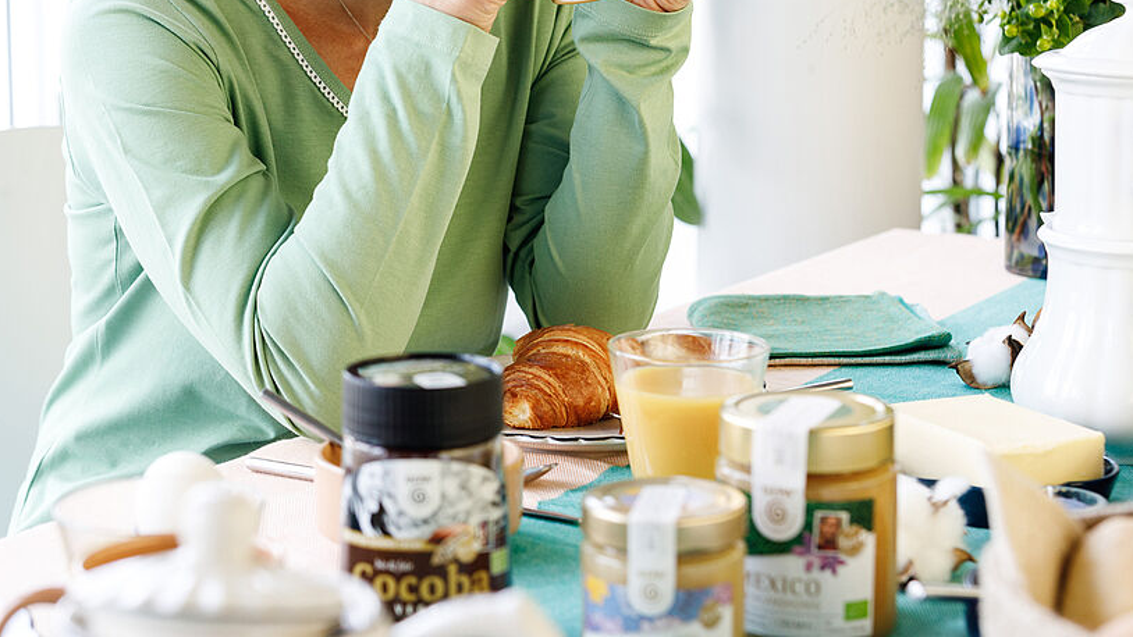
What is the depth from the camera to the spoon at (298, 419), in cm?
86.4
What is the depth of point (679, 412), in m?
0.906
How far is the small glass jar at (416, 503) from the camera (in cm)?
70.1
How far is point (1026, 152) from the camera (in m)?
1.578
